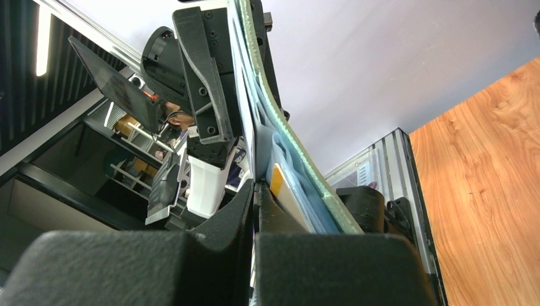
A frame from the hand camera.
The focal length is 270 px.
Is the distance from the camera to the point at (411, 252) greater than the distance to the point at (111, 190)? Reply YES or NO.
NO

distance from camera to the point at (257, 209) in metres? Answer in a sentence.
Along the camera's viewing axis, the point at (257, 209) is 0.101 metres out.

Between the point at (224, 41) and the point at (78, 128), what's closest to the camera? Answer in a sentence.
From the camera's viewpoint, the closer of the point at (224, 41) and the point at (78, 128) is the point at (224, 41).

Range to the point at (424, 258) in metres? Answer in a sentence.
From where the picture was taken, the point at (424, 258) is about 0.415 metres away.

distance from camera to the point at (85, 163) in metres? Answer in a sentence.
The distance from the camera to the point at (85, 163) is 3.997 metres.

